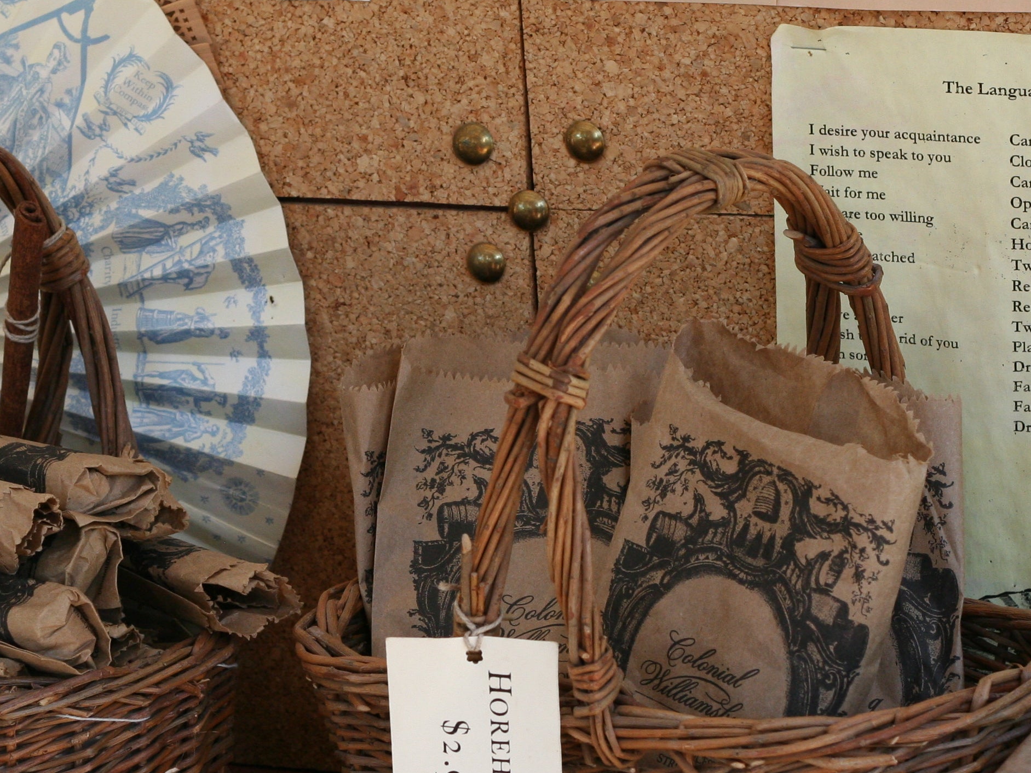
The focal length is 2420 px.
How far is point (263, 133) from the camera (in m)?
1.087
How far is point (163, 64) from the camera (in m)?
1.076
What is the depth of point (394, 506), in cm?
95.9
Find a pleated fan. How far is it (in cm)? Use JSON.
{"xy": [15, 71], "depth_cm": 108.7}
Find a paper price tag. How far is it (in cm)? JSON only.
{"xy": [477, 769], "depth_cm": 85.4}
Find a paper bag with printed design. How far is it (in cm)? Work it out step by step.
Position in the image: (762, 534)
Edge pixels: (736, 716), (789, 353)
Span in the image = √((789 - 736)² + (716 - 353)²) = 367 px
Physical span ≈ 13.5 cm
Distance from the camera = focal length · physical span / span in the image = 2420 · 13.5 / 367 = 89.0 cm
